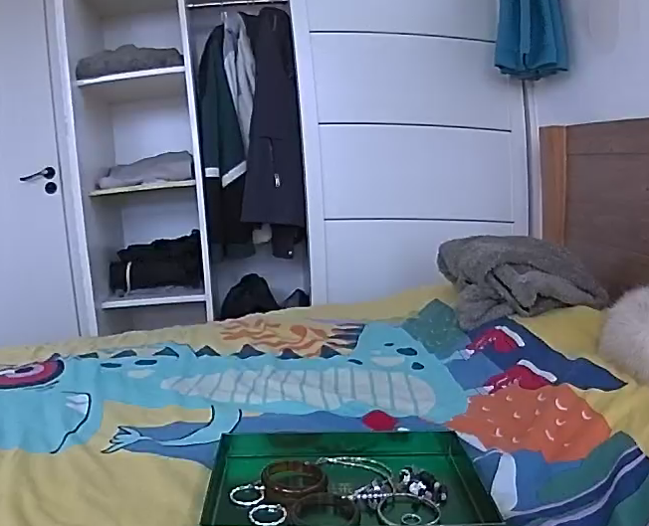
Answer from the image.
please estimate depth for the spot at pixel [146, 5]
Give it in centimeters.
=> 212.5
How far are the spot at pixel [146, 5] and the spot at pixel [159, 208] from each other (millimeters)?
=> 814
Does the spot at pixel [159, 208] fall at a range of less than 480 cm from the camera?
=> yes
